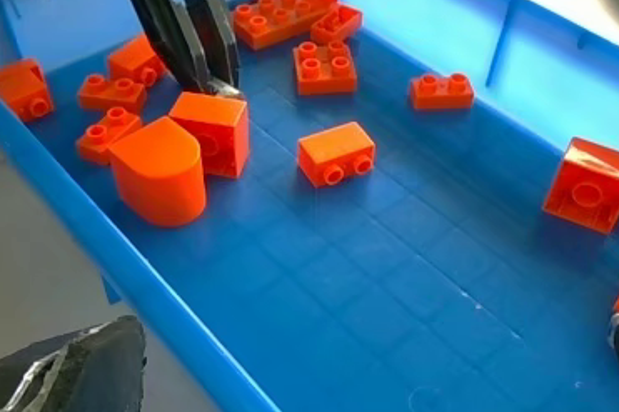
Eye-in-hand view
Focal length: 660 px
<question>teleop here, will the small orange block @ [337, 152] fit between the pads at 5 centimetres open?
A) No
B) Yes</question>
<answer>B</answer>
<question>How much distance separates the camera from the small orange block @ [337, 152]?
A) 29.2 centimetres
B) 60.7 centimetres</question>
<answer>A</answer>
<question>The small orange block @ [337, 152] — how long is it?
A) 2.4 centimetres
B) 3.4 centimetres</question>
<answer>B</answer>
